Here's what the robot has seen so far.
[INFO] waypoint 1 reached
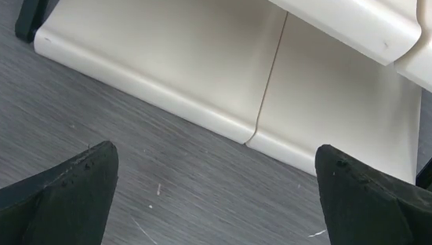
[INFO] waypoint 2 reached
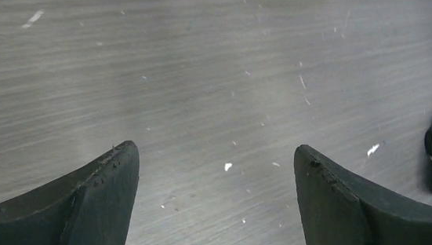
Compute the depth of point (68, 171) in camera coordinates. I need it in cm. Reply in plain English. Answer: It's about 30.7 cm away.
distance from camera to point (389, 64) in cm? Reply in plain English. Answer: It's roughly 51.7 cm from the lens.
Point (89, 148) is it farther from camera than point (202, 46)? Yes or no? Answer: No.
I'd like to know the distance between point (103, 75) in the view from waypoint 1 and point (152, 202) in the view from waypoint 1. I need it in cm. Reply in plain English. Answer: Close to 13.1 cm.
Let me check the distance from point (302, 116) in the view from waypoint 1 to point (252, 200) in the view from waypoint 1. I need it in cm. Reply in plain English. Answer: That's roughly 11.1 cm.
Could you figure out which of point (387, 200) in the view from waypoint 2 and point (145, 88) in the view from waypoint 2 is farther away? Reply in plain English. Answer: Point (145, 88) in the view from waypoint 2 is the farther one.
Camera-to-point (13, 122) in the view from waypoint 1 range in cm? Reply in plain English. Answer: The depth is 30.2 cm.
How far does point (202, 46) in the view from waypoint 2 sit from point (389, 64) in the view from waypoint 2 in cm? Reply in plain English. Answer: 31.5 cm or so.
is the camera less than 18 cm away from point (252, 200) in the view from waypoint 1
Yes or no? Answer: No.
